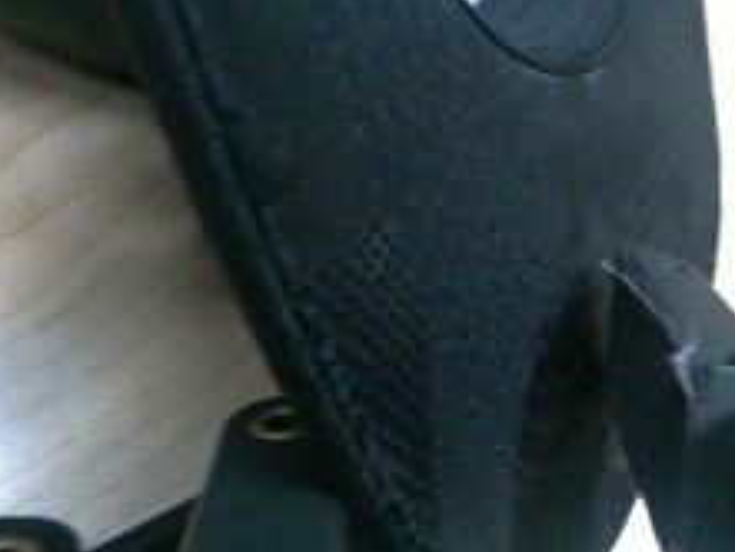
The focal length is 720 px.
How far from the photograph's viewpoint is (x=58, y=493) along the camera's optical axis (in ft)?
0.389

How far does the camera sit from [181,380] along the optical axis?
5.15 inches

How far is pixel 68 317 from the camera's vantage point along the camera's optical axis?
0.433ft

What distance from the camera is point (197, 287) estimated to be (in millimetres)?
140

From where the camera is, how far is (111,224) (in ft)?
0.465

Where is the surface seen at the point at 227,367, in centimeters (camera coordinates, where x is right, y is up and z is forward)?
(-2.5, -1.7, 13.4)

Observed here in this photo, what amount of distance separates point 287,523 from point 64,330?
8.1 centimetres

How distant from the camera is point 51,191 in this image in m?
0.142

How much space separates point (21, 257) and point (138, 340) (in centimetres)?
2.5

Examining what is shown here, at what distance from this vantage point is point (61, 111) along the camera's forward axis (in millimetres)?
151

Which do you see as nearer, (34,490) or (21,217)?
(34,490)

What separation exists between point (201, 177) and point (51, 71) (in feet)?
0.379

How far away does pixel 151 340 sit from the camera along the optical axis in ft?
0.437

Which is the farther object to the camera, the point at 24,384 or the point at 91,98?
the point at 91,98

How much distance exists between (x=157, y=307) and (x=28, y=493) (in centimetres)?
3.6

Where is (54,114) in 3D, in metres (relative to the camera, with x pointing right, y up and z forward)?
(-0.061, 0.032, 0.150)
